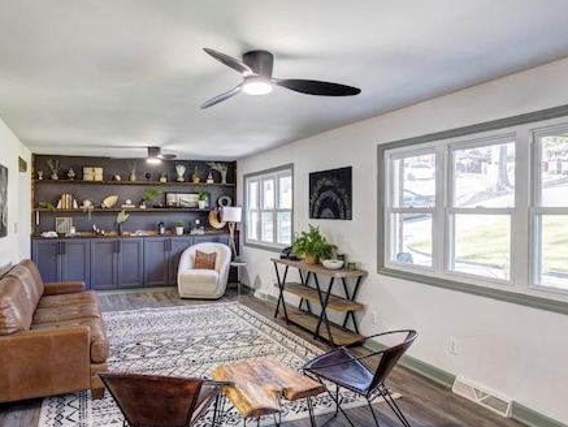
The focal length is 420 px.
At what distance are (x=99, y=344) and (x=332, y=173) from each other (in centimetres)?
320

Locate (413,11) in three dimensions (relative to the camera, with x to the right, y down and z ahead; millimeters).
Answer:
(622, -969, 2121)

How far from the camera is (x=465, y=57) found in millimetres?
2752

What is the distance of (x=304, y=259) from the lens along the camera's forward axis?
209 inches

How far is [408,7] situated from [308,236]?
333cm

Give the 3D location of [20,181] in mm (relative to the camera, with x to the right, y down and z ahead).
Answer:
(-3869, -461, 6063)

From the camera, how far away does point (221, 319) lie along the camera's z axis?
548 centimetres

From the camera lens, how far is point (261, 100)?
12.4 ft

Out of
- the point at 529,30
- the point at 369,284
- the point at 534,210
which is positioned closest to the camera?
the point at 529,30

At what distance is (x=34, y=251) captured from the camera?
22.0 feet

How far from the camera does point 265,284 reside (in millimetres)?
6841

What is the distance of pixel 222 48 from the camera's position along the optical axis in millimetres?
2538

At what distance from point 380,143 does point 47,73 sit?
3007 mm

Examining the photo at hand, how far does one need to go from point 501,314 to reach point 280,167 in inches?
156

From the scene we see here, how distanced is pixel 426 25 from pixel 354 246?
284cm

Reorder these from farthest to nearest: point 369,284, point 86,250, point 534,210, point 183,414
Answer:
point 86,250, point 369,284, point 534,210, point 183,414

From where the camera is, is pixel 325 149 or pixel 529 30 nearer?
pixel 529 30

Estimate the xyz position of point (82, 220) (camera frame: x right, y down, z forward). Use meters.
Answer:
(-3.63, 0.13, 7.45)

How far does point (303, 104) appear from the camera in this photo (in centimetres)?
391

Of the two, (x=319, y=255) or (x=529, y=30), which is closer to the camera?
(x=529, y=30)

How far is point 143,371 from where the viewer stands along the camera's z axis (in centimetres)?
363

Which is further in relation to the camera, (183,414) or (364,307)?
(364,307)

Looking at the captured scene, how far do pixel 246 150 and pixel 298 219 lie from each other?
1605 millimetres
